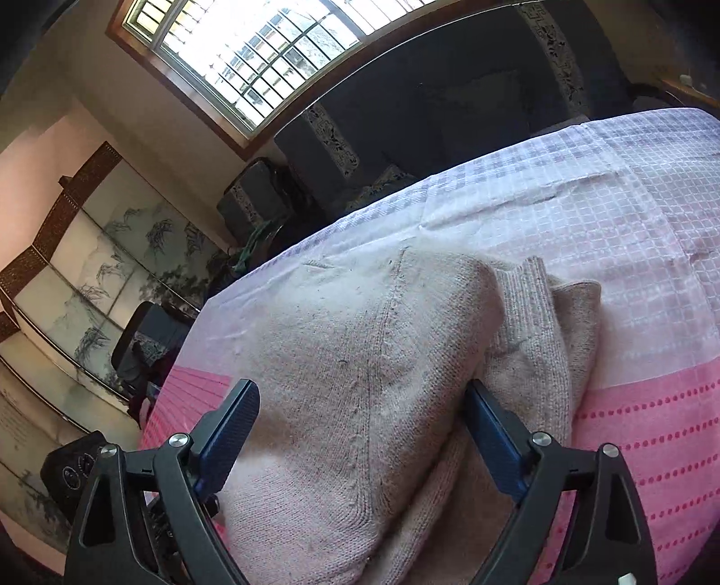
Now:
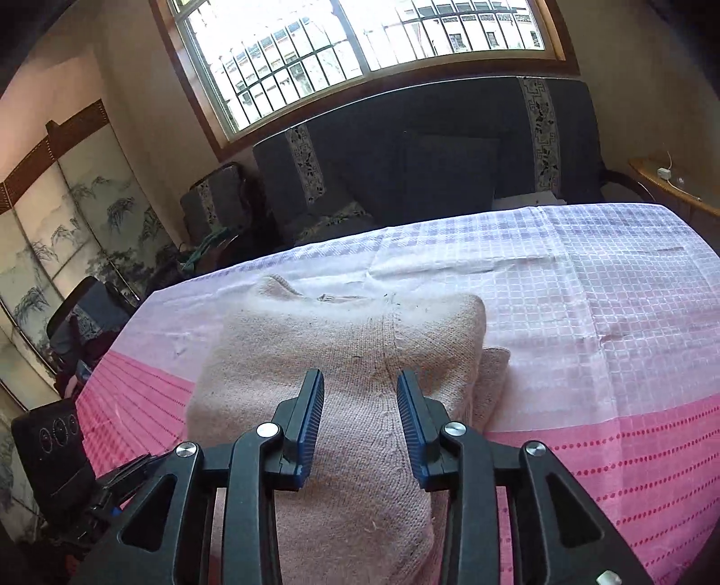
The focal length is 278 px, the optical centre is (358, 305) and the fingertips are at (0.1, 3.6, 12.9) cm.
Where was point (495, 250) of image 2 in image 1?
[552, 175]
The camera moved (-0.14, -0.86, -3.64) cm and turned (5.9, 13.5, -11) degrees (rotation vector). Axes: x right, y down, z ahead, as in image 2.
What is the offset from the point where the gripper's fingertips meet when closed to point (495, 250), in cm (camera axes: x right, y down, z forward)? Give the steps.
Same point in image 1: (552, 175)
Lens distortion: too large to triangulate
Estimated depth ≈ 29.6 cm
Right of the camera ≈ 16.3 cm
Down from the camera ≈ -6.5 cm
Offset = (right, down, depth) - fingertips = (16.3, -6.5, 29.6) - (0.1, 3.6, 12.9) = (16.2, -10.1, 16.7) cm
Between the fingers? no
